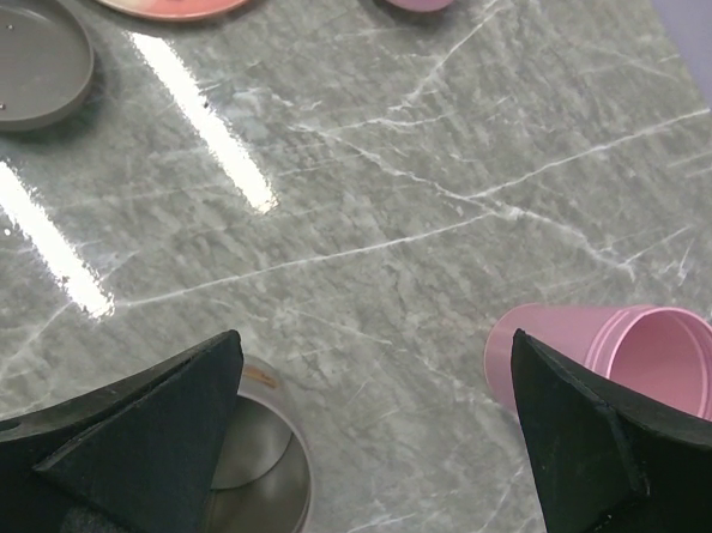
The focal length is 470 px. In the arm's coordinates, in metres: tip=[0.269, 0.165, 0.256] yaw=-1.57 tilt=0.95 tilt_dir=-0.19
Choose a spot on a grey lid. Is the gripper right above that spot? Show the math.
Grey lid: pixel (43, 44)
Spot straight below the gripper: (309, 322)
Error right in the image ≈ -0.194 m
Error up in the image ≈ 0.202 m
Image right, in the arm's axes = (cos(yaw), sin(yaw)) = (cos(-1.57), sin(-1.57)) = (0.001, -1.000)
Image up, in the arm's axes = (-sin(yaw), cos(yaw)) = (1.000, 0.001)
Move = error right × image right + error up × image up = -0.194 × (0.001, -1.000) + 0.202 × (1.000, 0.001) = (0.202, 0.194) m
Target = tip + move = (0.269, 0.165) + (0.202, 0.194) = (0.471, 0.359) m
Distance to move = √(0.202² + 0.194²) = 0.280 m
Lined up (within 0.02 m)? 0.280 ≥ 0.02, so no
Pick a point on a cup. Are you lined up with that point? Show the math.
Cup: pixel (662, 352)
Spot straight below the gripper: (309, 322)
Error right in the image ≈ 0.259 m
Error up in the image ≈ -0.023 m
Image right, in the arm's axes = (cos(yaw), sin(yaw)) = (cos(-1.57), sin(-1.57)) = (0.001, -1.000)
Image up, in the arm's axes = (-sin(yaw), cos(yaw)) = (1.000, 0.001)
Move = error right × image right + error up × image up = 0.259 × (0.001, -1.000) + (-0.023) × (1.000, 0.001) = (-0.023, -0.259) m
Target = tip + move = (0.269, 0.165) + (-0.023, -0.259) = (0.246, -0.094) m
Distance to move = √((-0.023)² + (-0.259)²) = 0.260 m
Lined up (within 0.02 m)? 0.260 ≥ 0.02, so no
